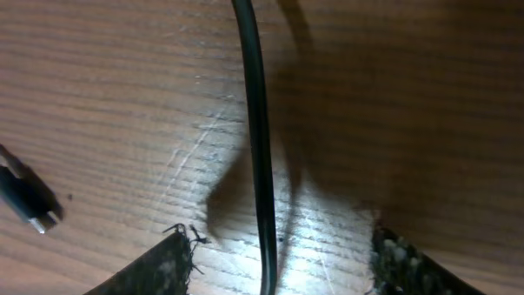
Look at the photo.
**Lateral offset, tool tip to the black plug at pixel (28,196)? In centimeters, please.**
10.4 cm to the left

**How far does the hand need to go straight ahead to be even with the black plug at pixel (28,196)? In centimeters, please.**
2.7 cm

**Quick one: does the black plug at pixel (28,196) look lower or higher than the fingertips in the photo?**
higher

